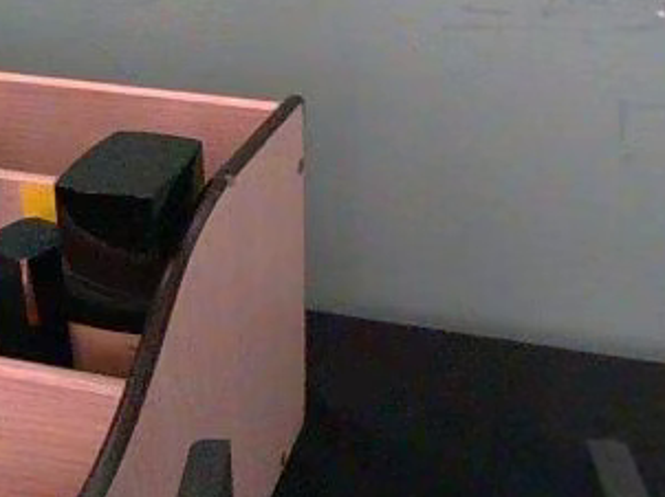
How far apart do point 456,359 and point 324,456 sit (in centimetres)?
8.4

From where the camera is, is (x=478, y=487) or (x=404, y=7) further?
(x=404, y=7)

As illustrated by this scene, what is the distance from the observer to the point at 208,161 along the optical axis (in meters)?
0.301

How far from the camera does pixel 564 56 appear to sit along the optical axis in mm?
349

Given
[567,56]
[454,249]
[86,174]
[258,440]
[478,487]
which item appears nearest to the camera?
[86,174]

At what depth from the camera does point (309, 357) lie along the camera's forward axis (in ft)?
1.280

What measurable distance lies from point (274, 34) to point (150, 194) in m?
0.189

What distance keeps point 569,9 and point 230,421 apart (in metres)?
0.208

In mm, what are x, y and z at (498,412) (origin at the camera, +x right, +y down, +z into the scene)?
(68, 67, 357)

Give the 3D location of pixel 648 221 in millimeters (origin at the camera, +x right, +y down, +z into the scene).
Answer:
(139, -12, 375)

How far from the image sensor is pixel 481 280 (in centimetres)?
41.0

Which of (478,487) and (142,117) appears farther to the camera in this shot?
(478,487)

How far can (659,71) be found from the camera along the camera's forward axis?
1.123 ft

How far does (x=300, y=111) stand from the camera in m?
0.287

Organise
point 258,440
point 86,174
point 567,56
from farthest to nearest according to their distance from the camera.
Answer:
point 567,56 > point 258,440 > point 86,174

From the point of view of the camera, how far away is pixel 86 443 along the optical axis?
216mm

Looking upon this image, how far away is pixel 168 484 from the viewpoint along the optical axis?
0.728ft

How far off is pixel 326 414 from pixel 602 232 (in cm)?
14.6

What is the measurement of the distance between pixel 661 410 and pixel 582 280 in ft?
0.224

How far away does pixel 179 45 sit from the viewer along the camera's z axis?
1.283ft

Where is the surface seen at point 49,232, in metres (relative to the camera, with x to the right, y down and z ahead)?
(-0.076, -0.005, 0.238)

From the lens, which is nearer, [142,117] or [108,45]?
[142,117]

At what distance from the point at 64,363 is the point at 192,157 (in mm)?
70
